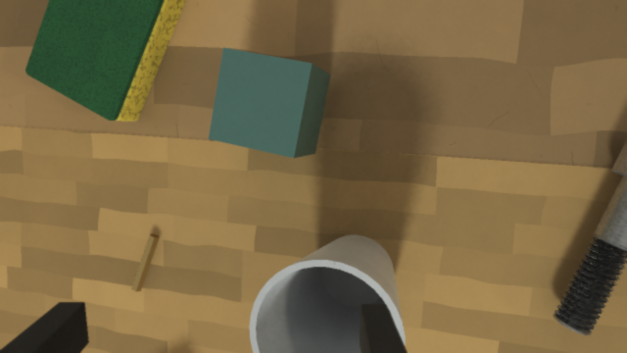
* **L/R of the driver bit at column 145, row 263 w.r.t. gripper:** left
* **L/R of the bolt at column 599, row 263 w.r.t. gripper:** right
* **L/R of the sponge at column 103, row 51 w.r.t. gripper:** left
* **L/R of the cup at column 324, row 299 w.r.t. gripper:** right
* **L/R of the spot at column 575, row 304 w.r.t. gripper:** right
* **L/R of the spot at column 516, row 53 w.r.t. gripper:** right
